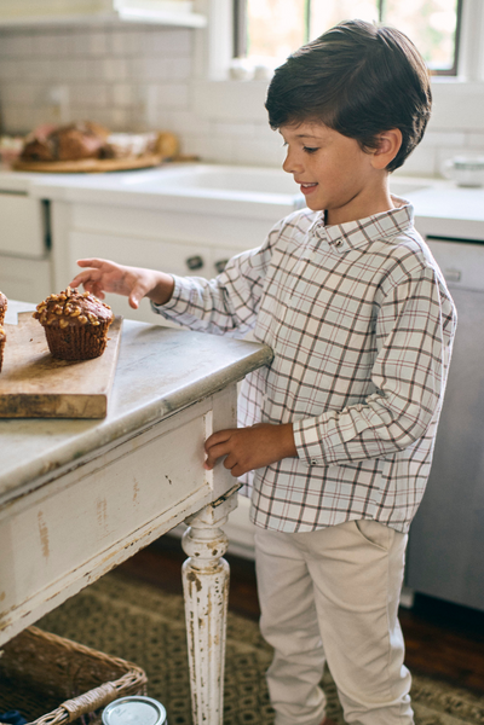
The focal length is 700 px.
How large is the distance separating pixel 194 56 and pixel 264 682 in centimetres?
196

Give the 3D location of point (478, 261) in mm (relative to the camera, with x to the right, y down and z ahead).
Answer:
(453, -194, 1350)

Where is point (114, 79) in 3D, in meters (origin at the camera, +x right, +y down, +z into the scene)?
(-0.47, -1.05, 2.59)

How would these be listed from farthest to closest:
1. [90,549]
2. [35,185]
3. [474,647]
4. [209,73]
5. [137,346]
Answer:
1. [209,73]
2. [35,185]
3. [474,647]
4. [137,346]
5. [90,549]

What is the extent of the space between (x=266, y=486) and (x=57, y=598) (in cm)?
40

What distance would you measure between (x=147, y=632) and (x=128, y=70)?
1.94 metres

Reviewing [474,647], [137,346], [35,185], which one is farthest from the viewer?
[35,185]

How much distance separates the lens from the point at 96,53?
8.54 feet

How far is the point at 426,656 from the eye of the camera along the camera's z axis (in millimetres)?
1517

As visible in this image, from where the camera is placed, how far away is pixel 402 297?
34.9 inches

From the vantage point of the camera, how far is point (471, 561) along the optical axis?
1.53 m

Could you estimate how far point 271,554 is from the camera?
1151mm

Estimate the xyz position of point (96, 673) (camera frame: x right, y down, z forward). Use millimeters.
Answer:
(-260, 555, 1254)

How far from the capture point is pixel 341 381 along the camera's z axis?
97cm

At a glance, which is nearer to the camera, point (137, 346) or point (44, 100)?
point (137, 346)

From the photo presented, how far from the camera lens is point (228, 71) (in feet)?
7.64

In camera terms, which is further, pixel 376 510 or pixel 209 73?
pixel 209 73

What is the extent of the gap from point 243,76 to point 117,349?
1.73 m

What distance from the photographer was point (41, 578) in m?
0.67

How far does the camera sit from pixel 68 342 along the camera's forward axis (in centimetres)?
75

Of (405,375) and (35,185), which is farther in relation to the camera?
(35,185)

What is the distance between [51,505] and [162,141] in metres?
2.04

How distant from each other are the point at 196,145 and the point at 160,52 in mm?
338
